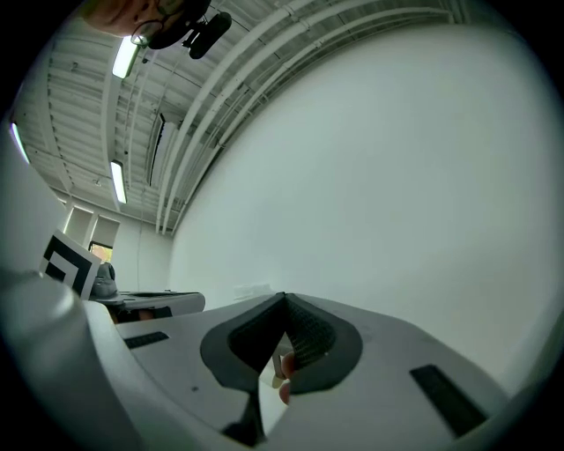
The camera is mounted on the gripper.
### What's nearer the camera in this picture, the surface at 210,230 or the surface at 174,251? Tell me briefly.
The surface at 210,230 is nearer the lens.

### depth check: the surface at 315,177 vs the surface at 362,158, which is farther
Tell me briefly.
I think the surface at 315,177.

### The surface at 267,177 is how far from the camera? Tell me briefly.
Its depth is about 0.533 meters.

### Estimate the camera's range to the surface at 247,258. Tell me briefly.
Approximately 0.463 meters.

